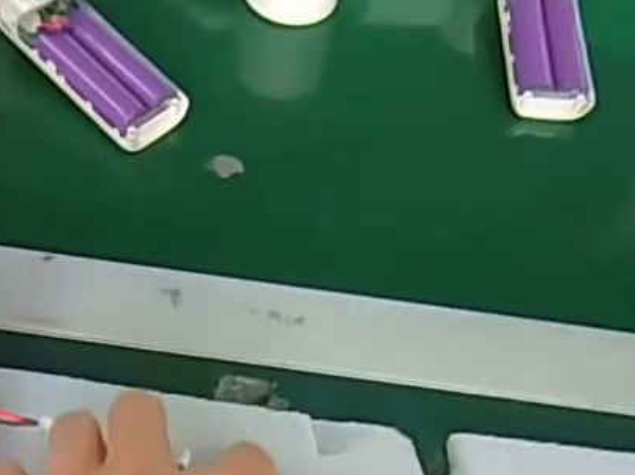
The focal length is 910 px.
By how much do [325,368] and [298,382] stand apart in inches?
0.53

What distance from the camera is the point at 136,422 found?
0.28 meters

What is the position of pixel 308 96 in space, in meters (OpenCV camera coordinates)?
(-0.008, -0.083, 0.549)

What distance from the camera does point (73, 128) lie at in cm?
44.7

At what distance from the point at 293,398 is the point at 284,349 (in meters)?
0.02

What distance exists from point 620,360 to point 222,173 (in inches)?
7.78

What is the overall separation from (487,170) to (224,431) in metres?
0.23

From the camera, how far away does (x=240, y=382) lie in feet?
1.23

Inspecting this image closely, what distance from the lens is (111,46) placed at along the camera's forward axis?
1.462 feet

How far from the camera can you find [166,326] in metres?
0.38

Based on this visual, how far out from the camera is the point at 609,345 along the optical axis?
0.41 m

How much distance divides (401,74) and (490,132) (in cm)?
7.5

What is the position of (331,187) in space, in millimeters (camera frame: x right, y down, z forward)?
(5, -24, 460)

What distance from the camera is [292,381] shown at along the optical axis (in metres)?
0.38

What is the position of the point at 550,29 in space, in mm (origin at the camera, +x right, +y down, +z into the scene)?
(122, -110, 508)

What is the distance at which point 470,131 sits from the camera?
1.689 feet

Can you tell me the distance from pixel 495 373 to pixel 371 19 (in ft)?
0.90

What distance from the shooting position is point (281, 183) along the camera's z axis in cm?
45.5
